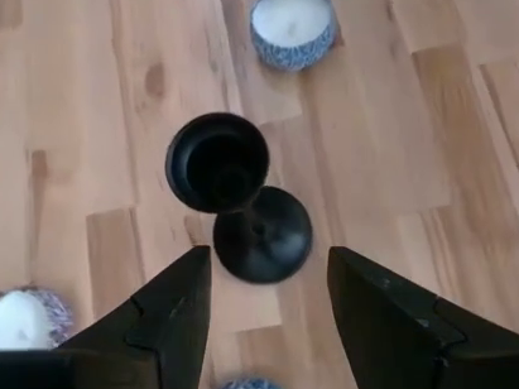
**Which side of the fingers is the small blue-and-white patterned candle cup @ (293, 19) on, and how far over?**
0.030 m to the right

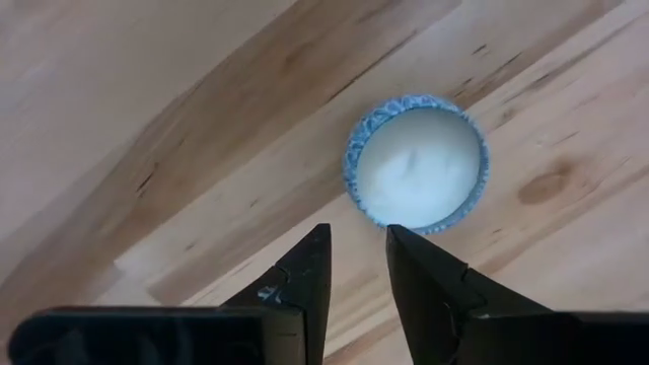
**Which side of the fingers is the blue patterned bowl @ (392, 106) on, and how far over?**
0.017 m to the right

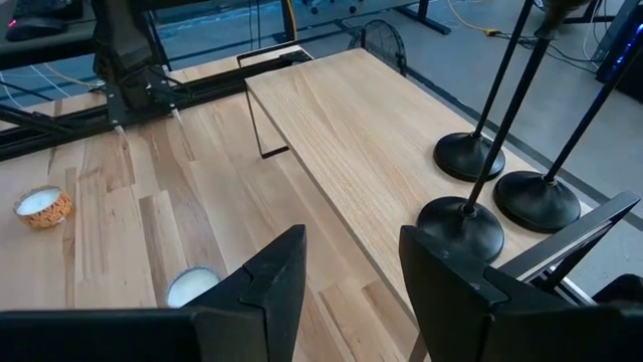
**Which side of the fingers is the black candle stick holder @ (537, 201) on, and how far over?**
0.168 m to the right

